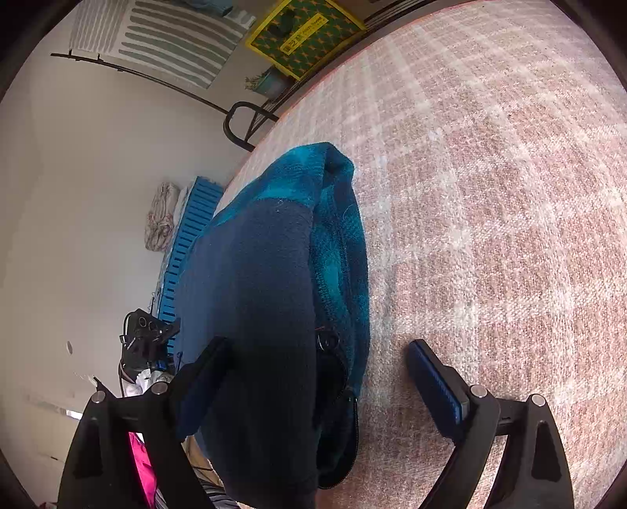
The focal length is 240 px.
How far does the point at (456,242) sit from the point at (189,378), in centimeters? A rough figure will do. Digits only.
13
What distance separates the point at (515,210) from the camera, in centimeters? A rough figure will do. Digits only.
8
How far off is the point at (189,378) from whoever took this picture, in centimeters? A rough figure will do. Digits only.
7
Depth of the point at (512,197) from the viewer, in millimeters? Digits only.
80
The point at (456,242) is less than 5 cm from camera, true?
no
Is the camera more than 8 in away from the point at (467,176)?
no
